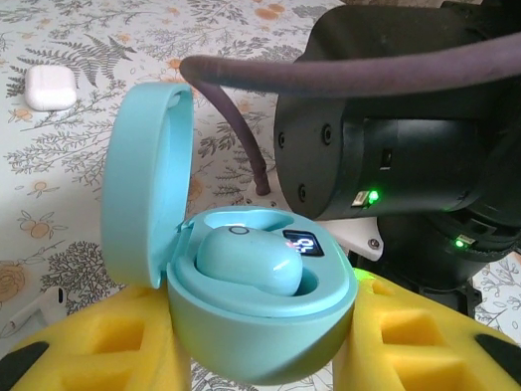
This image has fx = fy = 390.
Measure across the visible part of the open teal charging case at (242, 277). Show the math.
Physical size ≈ 5.4 cm
Opposite edges: (110, 140), (324, 363)
Size in pixels = √((324 - 110)² + (363 - 140)²) = 309 px
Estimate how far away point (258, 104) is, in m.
0.45
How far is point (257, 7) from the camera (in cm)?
65.5
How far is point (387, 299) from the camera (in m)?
0.07
